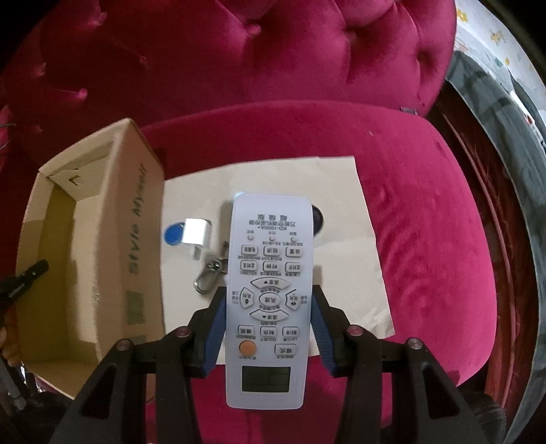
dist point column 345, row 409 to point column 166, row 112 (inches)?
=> 17.8in
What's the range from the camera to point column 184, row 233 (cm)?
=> 22.0cm
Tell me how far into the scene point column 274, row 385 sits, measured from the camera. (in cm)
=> 9.9cm
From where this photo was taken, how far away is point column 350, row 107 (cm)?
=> 31.8cm
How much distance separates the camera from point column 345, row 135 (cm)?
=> 28.9cm
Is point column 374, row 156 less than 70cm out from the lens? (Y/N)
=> Y
